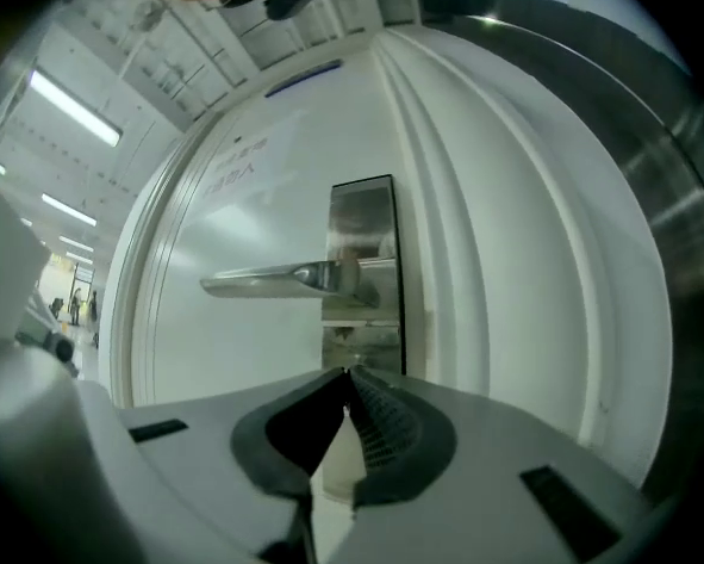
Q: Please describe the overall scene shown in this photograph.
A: A wide-angle view shows a gripper in front of a white door fitted with a shiny metal lever and a rectangular metal backing. Faint reddish lettering is visible on the door. To the left, a bright interior with long ceiling lights extends into the background, where people can be seen.
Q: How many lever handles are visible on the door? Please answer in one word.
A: One
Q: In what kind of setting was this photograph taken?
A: A large, brightly lit indoor space
Q: Which one is deeper in the image, the point located at (353, 358) or the spot at (498, 272)?
A: point located at (353, 358)
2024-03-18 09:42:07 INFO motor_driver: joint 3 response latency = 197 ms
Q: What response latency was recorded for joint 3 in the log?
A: 197 ms
